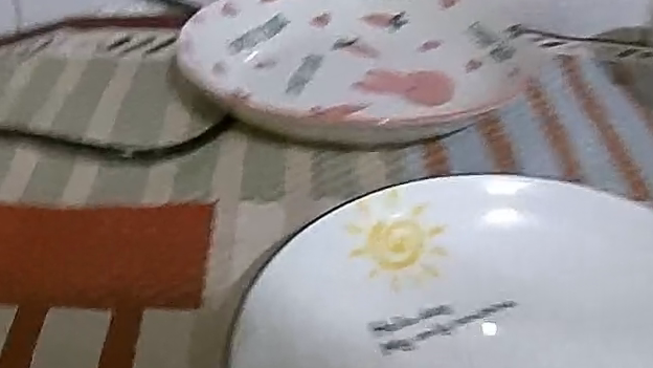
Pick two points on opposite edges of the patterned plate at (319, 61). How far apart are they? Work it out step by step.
Physical span ≈ 19.6 cm
Opposite edges: (178, 54), (532, 70)
Apparent span = sqrt((532 - 178)^2 + (70 - 54)^2) = 354 px
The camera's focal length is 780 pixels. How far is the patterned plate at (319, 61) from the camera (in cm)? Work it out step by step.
Depth = focal length * physical span / apparent span = 780 * 19.6 / 354 = 43.2 cm
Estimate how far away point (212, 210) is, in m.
0.36
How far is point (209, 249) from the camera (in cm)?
33.4
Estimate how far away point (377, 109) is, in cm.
41.3
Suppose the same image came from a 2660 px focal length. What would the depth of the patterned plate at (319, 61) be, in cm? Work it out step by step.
Depth = focal length * physical span / apparent span = 2660 * 19.6 / 354 = 147.3 cm
